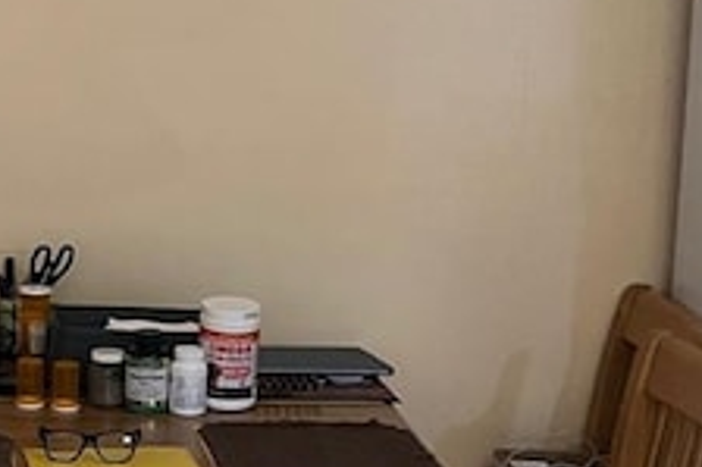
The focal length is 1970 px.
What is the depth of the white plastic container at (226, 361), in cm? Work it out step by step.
Endpoints: (230, 296), (230, 411)
True size ≈ 17.6 cm
Apparent size = 411 - 296 = 115 px
Depth = focal length * true size / apparent size = 1970 * 17.6 / 115 = 301.5 cm
